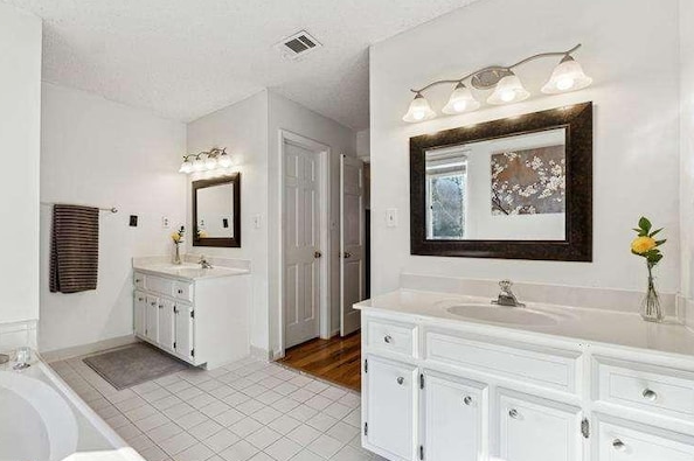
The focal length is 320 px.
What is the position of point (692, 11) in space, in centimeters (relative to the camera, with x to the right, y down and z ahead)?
(129, -82, 125)

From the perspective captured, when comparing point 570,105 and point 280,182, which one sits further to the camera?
point 280,182

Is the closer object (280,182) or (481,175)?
(481,175)

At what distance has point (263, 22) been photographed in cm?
198

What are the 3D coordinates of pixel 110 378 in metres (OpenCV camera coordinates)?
(-1.88, 1.18, 2.47)

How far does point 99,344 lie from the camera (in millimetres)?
2998

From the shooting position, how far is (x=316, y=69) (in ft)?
8.41

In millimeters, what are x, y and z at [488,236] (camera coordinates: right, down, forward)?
(753, 32, 1729)

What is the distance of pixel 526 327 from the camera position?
1.23m

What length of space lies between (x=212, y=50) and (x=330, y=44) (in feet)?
2.77

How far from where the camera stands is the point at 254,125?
3.02 metres

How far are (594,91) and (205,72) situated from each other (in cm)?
259

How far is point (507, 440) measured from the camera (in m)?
1.21

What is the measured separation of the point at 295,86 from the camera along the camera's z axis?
2865 millimetres

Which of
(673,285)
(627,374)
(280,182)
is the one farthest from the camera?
(280,182)

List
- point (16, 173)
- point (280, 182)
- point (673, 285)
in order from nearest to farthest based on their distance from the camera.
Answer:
point (673, 285), point (16, 173), point (280, 182)

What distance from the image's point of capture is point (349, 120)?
3.70 m

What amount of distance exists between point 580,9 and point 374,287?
1752 mm

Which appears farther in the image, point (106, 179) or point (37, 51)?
point (106, 179)

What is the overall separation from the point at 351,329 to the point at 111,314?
2476 mm

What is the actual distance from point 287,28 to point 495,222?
172 cm

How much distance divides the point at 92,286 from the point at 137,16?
2.29 metres

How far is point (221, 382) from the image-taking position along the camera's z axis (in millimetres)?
2481
